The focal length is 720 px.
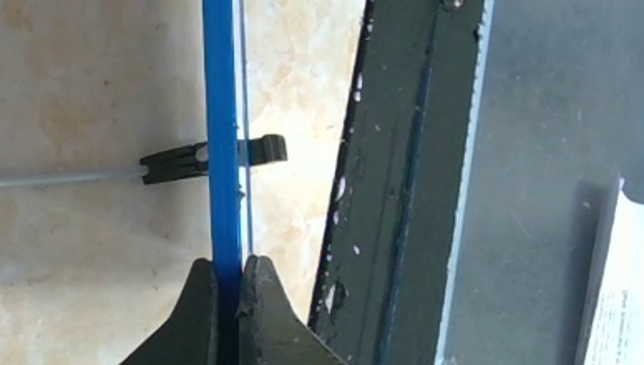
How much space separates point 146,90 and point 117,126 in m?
0.02

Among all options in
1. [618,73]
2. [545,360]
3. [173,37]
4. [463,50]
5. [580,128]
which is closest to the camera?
[173,37]

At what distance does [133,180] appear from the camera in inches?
12.86

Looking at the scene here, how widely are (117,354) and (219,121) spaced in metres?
0.22

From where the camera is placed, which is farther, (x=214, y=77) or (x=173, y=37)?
(x=173, y=37)

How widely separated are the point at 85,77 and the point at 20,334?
0.11 metres

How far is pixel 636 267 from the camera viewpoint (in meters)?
0.72

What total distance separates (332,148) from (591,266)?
0.35m

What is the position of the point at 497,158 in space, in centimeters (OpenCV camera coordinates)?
(12.9, -1.8, 55.9)

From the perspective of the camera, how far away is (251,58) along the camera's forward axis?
0.38m

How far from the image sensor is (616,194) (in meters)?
0.69

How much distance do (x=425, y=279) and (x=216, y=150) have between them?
36.9 cm

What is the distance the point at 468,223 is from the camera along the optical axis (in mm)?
529

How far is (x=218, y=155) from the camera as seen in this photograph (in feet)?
0.45

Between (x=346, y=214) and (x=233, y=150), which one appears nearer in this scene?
(x=233, y=150)

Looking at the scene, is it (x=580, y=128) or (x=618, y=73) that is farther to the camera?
(x=618, y=73)

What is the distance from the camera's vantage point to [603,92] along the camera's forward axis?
2.308 ft

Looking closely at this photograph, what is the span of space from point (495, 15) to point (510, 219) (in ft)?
0.51

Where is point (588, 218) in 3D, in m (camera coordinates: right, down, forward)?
(0.235, 0.032, 0.673)

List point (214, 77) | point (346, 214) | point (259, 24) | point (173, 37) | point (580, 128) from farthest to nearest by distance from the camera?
point (580, 128)
point (346, 214)
point (259, 24)
point (173, 37)
point (214, 77)

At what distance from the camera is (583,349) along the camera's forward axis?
64.1cm

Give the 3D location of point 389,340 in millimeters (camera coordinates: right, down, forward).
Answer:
(40, 99, 457)

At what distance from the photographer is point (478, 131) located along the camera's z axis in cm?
54.1
